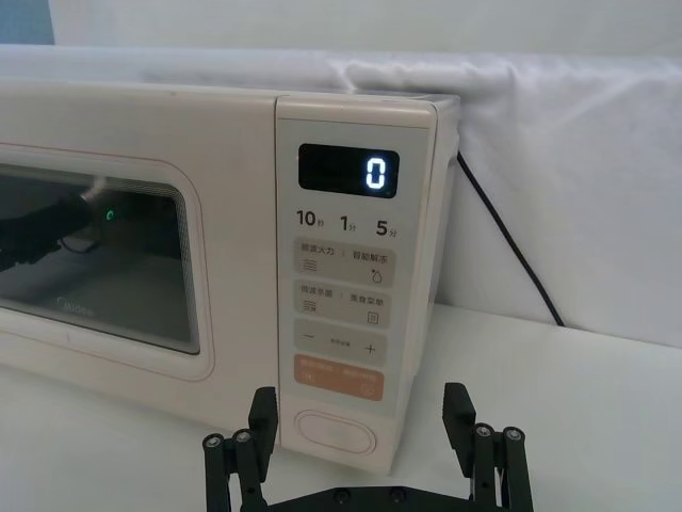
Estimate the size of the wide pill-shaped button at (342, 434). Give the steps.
Real size ~ 5.7 cm
Edges: (294, 422), (375, 442)
Size in pixels = sqrt((375 - 294)**2 + (442 - 422)**2) = 83 px
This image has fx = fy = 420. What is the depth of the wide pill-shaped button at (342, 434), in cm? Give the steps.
Distance = focal length * real size / size in pixels = 420 * 5.7 / 83 = 28.8 cm
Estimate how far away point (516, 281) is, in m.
0.511
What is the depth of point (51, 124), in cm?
26.0
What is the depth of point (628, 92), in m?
0.396
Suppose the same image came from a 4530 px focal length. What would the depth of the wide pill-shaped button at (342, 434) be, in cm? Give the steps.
Distance = focal length * real size / size in pixels = 4530 * 5.7 / 83 = 311.1 cm
